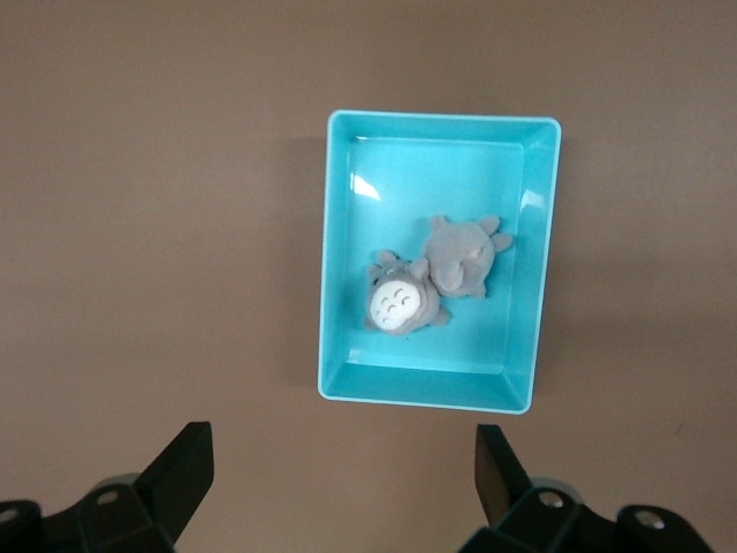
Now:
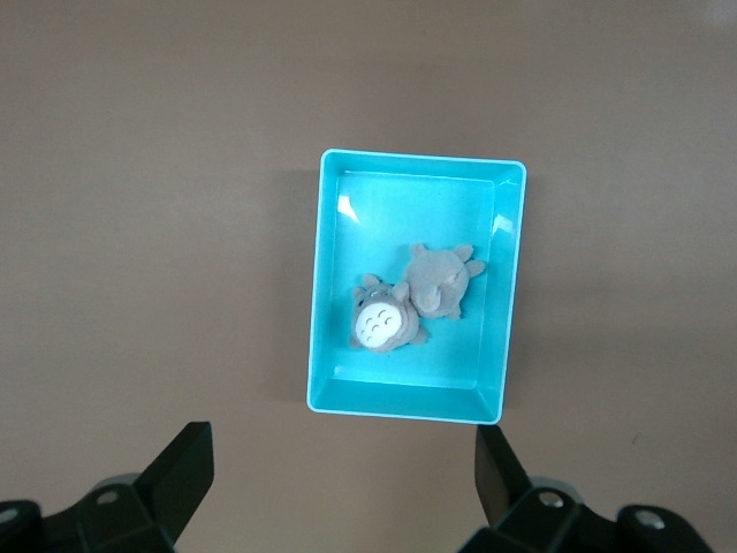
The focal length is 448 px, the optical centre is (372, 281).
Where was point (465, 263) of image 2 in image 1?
[491, 236]
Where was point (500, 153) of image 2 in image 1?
[530, 113]
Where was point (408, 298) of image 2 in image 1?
[427, 276]
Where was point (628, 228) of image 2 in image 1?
[676, 195]
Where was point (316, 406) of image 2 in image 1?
[328, 393]
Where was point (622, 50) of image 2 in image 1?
out of view
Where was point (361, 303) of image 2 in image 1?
[375, 282]
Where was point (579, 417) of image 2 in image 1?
[617, 405]
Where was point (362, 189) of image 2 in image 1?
[376, 157]
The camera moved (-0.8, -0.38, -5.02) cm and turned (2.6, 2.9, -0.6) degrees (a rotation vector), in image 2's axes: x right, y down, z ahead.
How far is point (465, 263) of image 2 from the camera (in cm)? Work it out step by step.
Match in image 1: (491, 236)
Lens distortion: small
With the camera's turn undone = (491, 236) rotated by (-2.6, -2.9, 0.6) degrees = (467, 258)
Shift in y = 258 − 263 = -5 px, too small to triangulate
Depth by eye ≈ 62.3 cm
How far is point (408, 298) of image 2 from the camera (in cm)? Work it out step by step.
Match in image 1: (427, 276)
Lens distortion: small
With the camera's turn undone = (427, 276) rotated by (-2.6, -2.9, 0.6) degrees = (404, 297)
Shift in x = 404 − 408 = -4 px, too small to triangulate
Depth by eye ≈ 59.9 cm
